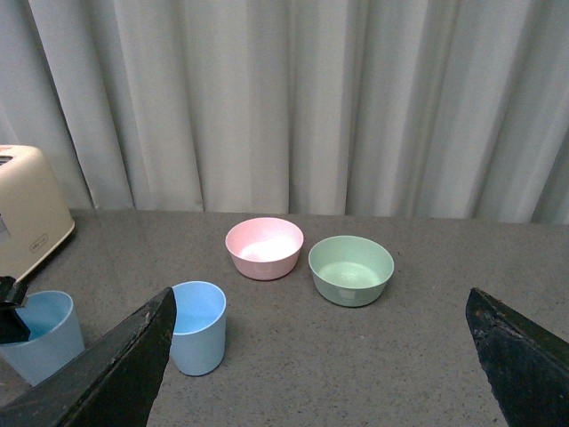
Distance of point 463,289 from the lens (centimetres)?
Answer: 51.1 centimeters
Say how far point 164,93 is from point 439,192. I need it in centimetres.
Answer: 54.2 centimeters
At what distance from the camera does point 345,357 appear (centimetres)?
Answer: 41.2 centimeters
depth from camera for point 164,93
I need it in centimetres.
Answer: 57.9 centimeters
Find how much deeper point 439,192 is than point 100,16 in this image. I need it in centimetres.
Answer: 15.7 centimeters
